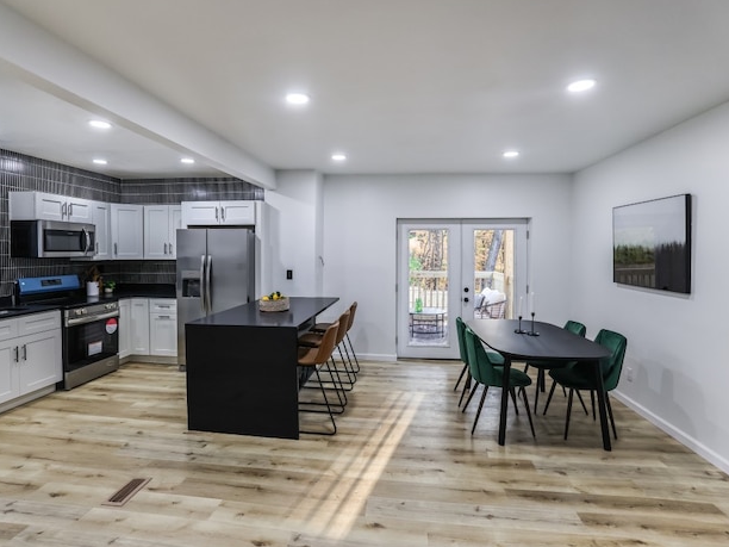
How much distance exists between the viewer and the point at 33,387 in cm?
391

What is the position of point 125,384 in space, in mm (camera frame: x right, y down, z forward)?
(-2653, 1230, 4545)

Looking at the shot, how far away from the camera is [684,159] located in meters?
3.27

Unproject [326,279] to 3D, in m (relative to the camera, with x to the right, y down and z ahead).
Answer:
(-0.51, 0.08, 5.57)

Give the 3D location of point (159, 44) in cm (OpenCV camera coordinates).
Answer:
(-103, -115, 206)

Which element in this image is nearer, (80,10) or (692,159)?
(80,10)

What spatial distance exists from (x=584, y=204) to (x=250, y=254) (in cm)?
406

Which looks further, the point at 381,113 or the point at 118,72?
the point at 381,113

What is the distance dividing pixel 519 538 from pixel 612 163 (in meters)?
3.77

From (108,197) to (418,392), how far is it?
16.0 feet

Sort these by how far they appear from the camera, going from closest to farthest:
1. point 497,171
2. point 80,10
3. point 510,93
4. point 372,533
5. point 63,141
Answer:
point 80,10
point 372,533
point 510,93
point 63,141
point 497,171

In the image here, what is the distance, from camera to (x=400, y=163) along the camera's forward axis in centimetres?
482

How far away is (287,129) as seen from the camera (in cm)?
349

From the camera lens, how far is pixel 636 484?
2661 millimetres

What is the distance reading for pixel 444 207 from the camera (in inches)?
215

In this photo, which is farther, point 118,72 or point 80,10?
point 118,72

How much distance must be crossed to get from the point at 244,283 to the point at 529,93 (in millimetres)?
3635

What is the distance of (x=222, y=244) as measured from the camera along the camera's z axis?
16.2 ft

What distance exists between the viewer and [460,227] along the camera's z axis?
5.54m

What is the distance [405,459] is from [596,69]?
108 inches

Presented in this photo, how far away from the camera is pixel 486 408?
3904mm

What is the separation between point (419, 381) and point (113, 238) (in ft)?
14.3

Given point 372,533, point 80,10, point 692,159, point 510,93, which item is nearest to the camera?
point 80,10
